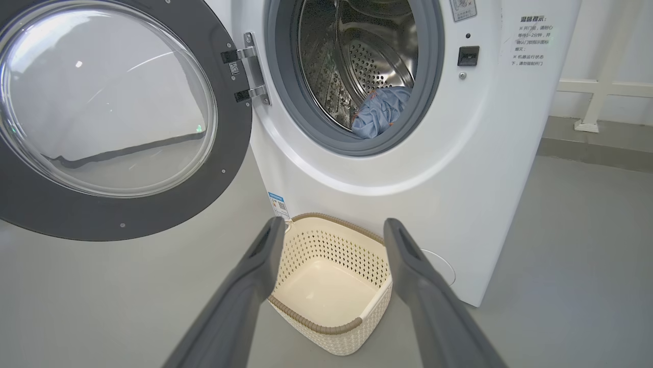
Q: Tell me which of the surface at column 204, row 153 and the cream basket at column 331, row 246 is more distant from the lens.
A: That's the cream basket at column 331, row 246.
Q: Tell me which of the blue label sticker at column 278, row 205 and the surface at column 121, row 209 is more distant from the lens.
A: That's the blue label sticker at column 278, row 205.
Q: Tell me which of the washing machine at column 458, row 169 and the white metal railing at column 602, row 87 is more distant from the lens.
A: That's the white metal railing.
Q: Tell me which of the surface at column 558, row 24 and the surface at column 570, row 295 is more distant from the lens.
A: That's the surface at column 570, row 295.
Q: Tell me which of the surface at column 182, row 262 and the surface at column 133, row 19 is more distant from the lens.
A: That's the surface at column 182, row 262.
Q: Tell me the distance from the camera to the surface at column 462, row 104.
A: Its depth is about 32.8 cm.
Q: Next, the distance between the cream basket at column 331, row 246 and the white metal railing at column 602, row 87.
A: Estimated: 101.4 cm.
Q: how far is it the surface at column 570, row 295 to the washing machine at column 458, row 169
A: About 41.2 cm, straight-line.
